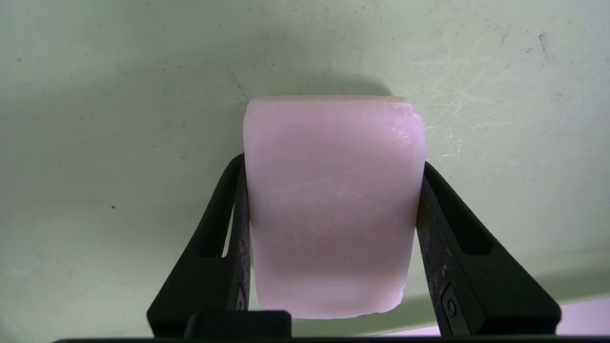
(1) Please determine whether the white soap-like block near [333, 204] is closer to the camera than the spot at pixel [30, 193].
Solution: Yes
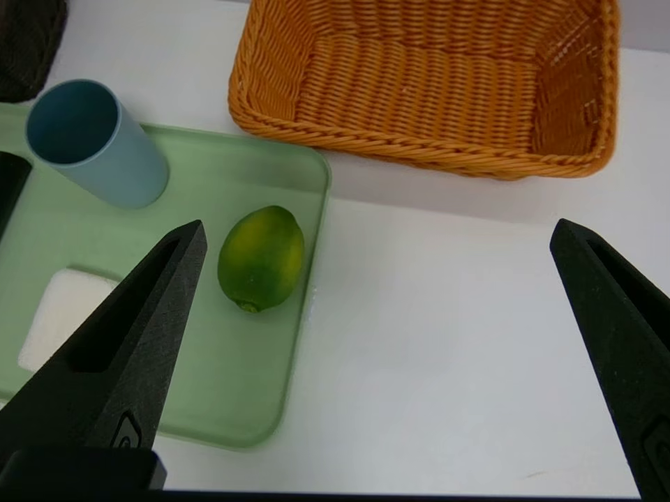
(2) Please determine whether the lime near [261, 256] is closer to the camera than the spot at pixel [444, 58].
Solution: Yes
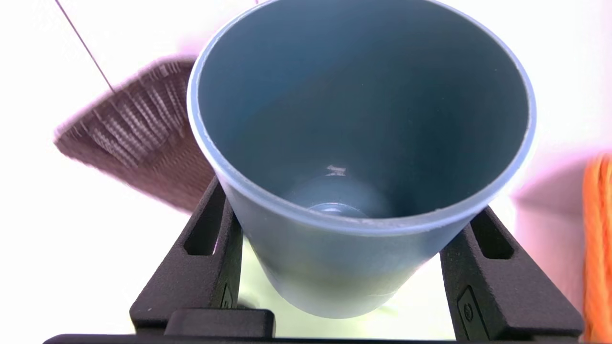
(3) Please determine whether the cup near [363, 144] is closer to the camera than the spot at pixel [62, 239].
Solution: Yes
